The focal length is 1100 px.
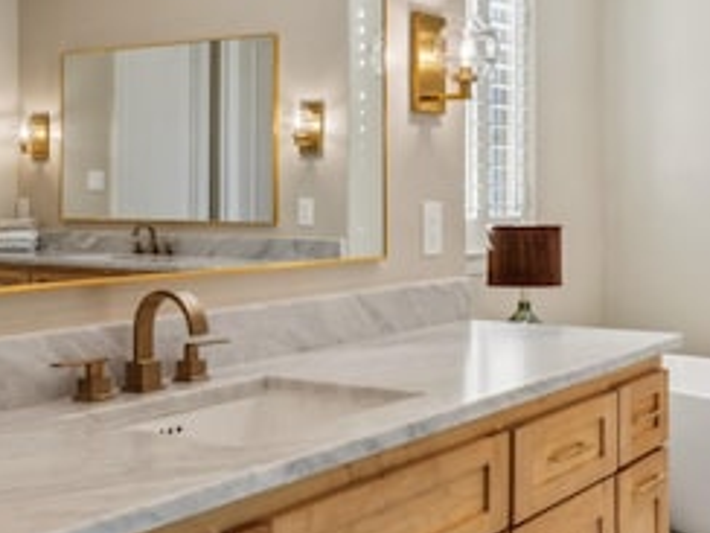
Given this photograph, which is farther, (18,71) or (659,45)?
(659,45)

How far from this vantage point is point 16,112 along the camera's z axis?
1.78 metres

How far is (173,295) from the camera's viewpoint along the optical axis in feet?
5.82

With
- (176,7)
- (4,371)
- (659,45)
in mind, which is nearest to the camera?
(4,371)

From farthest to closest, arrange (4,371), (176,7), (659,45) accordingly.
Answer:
(659,45), (176,7), (4,371)

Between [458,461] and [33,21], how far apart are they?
98cm

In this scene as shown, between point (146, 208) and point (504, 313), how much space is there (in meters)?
2.22

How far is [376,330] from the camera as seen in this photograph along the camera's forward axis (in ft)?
8.13

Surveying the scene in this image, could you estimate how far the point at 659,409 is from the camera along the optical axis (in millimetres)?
2344

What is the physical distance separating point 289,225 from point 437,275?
23.3 inches

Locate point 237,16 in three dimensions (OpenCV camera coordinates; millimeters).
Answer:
(-231, -496, 2162)

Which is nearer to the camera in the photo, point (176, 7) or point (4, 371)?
point (4, 371)

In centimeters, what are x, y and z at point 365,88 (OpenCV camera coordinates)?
(3, -40, 248)

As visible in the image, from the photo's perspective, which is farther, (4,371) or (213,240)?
(213,240)

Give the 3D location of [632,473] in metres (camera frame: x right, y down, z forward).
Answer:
(0.57, 0.42, 2.22)

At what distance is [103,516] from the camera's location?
3.62ft

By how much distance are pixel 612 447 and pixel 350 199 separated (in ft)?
2.55

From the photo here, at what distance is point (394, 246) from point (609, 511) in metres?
0.81

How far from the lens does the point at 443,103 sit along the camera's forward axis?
2707 mm

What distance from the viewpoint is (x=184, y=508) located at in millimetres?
1179

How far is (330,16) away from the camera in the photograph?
236cm

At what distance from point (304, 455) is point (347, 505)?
0.45 ft

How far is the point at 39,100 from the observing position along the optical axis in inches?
71.5
